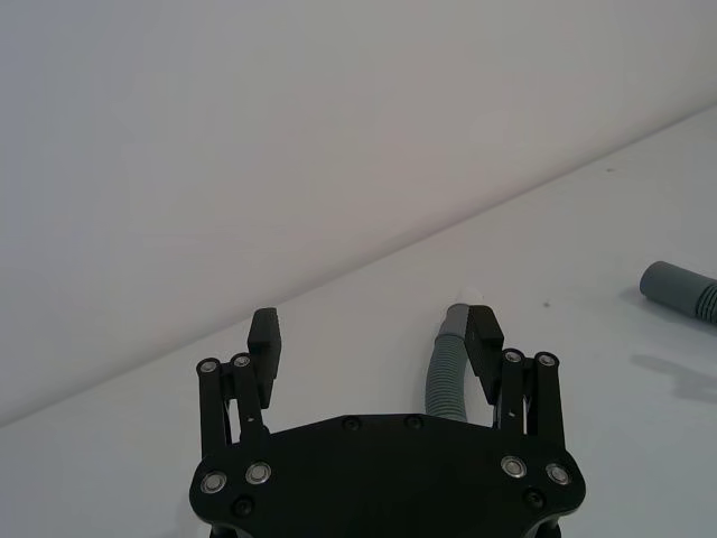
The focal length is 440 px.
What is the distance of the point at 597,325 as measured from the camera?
1.038 feet

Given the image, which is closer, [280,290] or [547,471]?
[547,471]

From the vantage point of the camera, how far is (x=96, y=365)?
0.343m

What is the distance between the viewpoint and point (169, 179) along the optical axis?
1.042 ft

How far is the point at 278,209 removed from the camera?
1.225ft

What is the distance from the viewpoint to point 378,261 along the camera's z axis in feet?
1.395

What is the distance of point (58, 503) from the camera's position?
244mm

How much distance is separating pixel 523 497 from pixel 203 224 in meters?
0.309

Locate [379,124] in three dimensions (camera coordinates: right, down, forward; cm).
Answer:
(1.9, -12.9, 39.1)

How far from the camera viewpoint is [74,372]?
1.099 ft

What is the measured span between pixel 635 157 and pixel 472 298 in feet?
1.292

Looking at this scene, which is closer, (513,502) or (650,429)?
(513,502)

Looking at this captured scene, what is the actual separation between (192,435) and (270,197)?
189mm

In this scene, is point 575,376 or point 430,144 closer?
point 575,376

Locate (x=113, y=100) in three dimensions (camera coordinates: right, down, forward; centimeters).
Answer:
(-15.6, -10.9, 27.9)

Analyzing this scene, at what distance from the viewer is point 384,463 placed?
96mm

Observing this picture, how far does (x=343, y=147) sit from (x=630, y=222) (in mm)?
296

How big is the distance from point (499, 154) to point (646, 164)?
22.2cm

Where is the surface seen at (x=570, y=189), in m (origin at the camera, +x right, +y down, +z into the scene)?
(0.251, -0.095, 0.515)

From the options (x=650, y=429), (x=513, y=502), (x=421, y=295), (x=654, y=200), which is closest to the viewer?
(x=513, y=502)

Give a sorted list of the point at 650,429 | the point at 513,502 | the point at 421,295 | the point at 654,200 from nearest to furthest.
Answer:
the point at 513,502 → the point at 650,429 → the point at 421,295 → the point at 654,200

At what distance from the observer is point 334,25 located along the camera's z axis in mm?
333

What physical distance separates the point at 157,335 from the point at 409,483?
1.046ft
